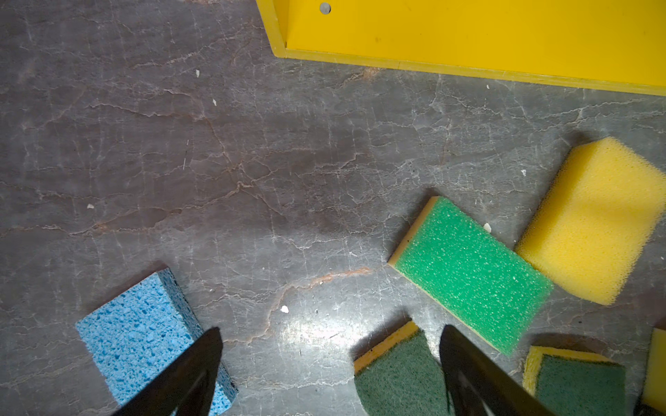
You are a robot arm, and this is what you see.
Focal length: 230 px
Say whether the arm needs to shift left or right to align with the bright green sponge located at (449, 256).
right

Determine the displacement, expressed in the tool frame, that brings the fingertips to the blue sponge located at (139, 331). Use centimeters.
15 centimetres to the left / 8 centimetres down / 6 centimetres forward

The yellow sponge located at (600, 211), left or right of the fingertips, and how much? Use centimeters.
22 centimetres to the right

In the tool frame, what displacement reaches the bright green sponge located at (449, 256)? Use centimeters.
10 centimetres to the right / 3 centimetres down / 9 centimetres forward

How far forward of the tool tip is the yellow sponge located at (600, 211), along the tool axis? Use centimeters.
around 10 centimetres

